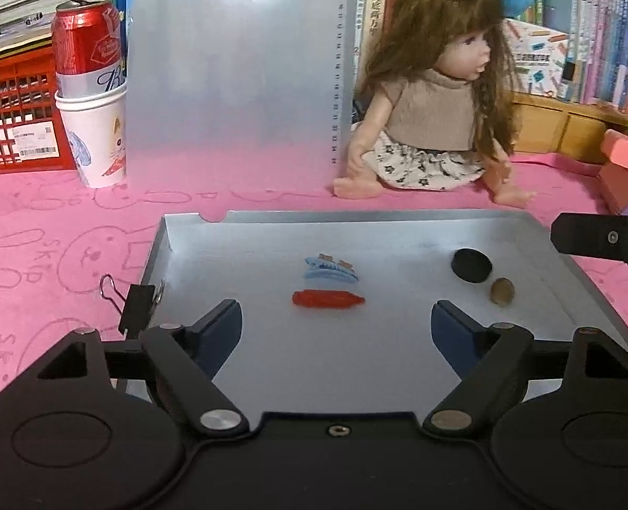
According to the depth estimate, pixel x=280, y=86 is 35 cm from the camera.
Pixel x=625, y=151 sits 34 cm from the camera.
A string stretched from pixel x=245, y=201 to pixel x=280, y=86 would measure 11 cm.
